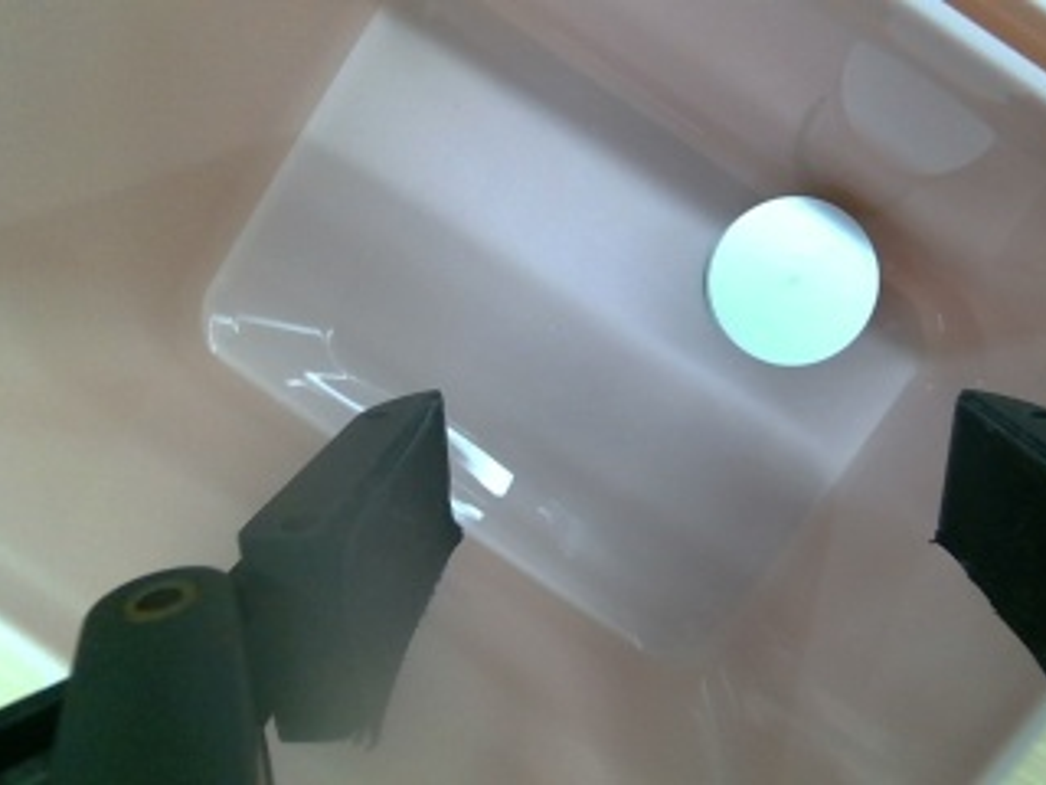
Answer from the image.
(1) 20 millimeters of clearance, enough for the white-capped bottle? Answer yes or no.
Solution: no
